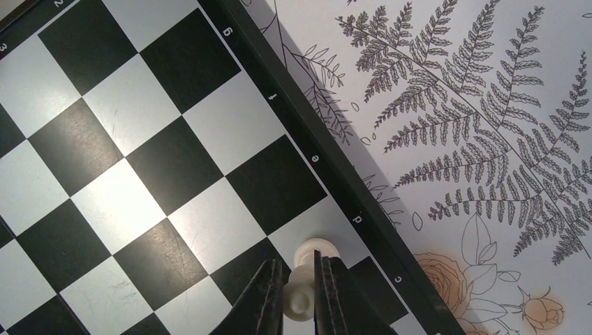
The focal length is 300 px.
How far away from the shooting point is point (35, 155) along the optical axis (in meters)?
0.13

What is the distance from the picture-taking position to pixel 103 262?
13.3cm

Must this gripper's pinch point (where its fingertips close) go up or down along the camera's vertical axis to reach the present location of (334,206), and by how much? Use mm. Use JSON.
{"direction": "up", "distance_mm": 18}

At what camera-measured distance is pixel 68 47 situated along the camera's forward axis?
12.6 cm

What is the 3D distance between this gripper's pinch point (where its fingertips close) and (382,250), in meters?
0.05

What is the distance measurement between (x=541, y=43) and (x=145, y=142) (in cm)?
18.1

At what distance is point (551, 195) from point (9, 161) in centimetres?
24.7

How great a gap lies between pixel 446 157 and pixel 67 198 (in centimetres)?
17.3

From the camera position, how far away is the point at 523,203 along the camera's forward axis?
0.14 meters

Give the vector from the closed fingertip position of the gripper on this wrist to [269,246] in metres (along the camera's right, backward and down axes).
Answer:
(-0.014, -0.034, -0.001)

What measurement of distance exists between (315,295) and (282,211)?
0.204ft

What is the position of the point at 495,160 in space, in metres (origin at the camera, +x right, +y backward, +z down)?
(0.093, -0.139, -0.005)

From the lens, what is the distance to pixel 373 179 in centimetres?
14.2

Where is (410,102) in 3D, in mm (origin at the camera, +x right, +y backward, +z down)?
(52, -139, -31)

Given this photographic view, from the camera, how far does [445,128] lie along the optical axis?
13.9 centimetres

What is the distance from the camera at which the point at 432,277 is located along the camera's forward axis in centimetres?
14.5

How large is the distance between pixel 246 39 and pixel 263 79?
18 mm

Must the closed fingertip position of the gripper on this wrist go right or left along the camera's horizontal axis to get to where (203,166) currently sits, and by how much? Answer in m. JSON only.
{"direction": "left", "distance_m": 0.042}

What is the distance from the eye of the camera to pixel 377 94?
13.9 centimetres

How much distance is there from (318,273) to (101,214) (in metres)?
0.11

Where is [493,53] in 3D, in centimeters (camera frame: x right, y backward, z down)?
(9.0, -13.5, -5.3)

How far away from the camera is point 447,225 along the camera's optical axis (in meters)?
0.14
